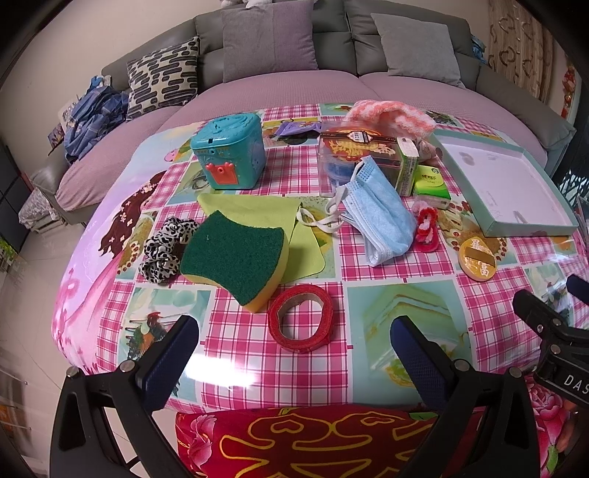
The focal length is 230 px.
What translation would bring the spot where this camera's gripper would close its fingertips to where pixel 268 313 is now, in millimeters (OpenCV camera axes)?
(-22, 19, 64)

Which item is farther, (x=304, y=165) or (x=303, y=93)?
(x=303, y=93)

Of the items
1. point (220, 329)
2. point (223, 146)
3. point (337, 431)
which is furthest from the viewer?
point (223, 146)

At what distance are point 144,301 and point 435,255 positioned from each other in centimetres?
34.9

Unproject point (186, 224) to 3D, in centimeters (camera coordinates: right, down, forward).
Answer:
(-12.8, -3.5, 24.8)

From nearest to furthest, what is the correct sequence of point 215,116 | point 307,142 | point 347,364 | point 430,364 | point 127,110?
1. point 430,364
2. point 347,364
3. point 307,142
4. point 215,116
5. point 127,110

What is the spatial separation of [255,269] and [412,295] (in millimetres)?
156

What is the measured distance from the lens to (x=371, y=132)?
10.57 inches

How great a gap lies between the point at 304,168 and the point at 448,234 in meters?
0.23

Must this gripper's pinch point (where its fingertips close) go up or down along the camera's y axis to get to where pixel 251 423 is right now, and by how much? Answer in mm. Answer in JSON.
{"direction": "down", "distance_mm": 82}

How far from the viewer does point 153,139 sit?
1.514ft

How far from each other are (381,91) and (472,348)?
2.811 feet

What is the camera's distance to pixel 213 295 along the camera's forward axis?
226 millimetres

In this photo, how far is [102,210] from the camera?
305mm

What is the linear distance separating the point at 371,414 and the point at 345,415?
18 millimetres

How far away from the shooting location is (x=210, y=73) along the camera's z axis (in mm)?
817

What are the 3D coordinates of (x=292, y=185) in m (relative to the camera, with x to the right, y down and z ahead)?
(-0.002, -0.097, 0.314)

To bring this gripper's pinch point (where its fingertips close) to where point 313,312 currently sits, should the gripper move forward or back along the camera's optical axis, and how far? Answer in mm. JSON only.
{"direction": "forward", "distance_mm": 76}

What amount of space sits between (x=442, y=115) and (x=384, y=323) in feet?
1.79

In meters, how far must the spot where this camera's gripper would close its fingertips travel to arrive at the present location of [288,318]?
0.08

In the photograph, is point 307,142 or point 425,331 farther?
point 307,142

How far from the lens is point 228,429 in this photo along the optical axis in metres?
0.12

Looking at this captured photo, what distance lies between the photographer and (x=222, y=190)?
316mm

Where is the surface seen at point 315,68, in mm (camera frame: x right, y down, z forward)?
(96, -817, 748)

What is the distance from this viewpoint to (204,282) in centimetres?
22.3

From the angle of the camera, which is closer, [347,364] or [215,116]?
[347,364]

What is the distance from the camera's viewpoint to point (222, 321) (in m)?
0.21
